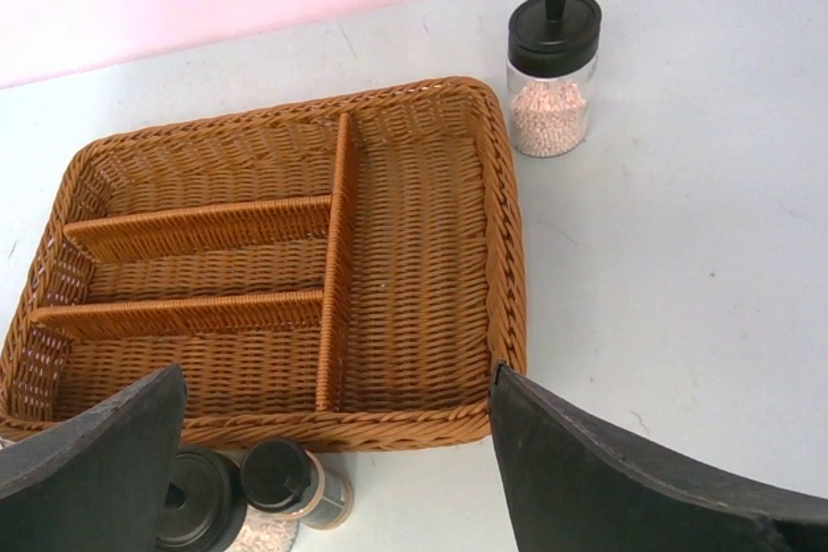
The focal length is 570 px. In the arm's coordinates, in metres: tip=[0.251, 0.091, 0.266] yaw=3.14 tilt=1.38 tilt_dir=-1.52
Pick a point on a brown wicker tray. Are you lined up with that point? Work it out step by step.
Brown wicker tray: at (279, 250)
Going straight down, the gripper lands at: (444, 520)
Offset right in the picture ≈ -0.121 m
Offset up in the picture ≈ 0.228 m
Picture right, in the arm's axes = (cos(yaw), sin(yaw)) = (cos(3.14), sin(3.14)) = (-1.000, 0.002)
Picture up, in the arm's axes = (-sin(yaw), cos(yaw)) = (-0.002, -1.000)
Move = offset right × picture right + offset up × picture up = -0.121 × (-1.000, 0.002) + 0.228 × (-0.002, -1.000) = (0.121, -0.228) m
Goal = tip + move = (0.251, 0.091) + (0.121, -0.228) = (0.372, -0.137) m
Distance to move = √(0.121² + (-0.228)²) = 0.258 m
Lined up (within 0.02 m)? 0.258 ≥ 0.02, so no
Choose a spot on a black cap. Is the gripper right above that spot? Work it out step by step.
Black cap: at (555, 25)
Going straight down, the gripper lands at: (444, 520)
Offset right in the picture ≈ 0.117 m
Offset up in the picture ≈ 0.305 m
Picture right, in the arm's axes = (cos(yaw), sin(yaw)) = (cos(3.14), sin(3.14)) = (-1.000, 0.002)
Picture up, in the arm's axes = (-sin(yaw), cos(yaw)) = (-0.002, -1.000)
Move = offset right × picture right + offset up × picture up = 0.117 × (-1.000, 0.002) + 0.305 × (-0.002, -1.000) = (-0.118, -0.305) m
Goal = tip + move = (0.251, 0.091) + (-0.118, -0.305) = (0.133, -0.214) m
Distance to move = √((-0.118)² + (-0.305)²) = 0.327 m
Lined up (within 0.02 m)? 0.327 ≥ 0.02, so no
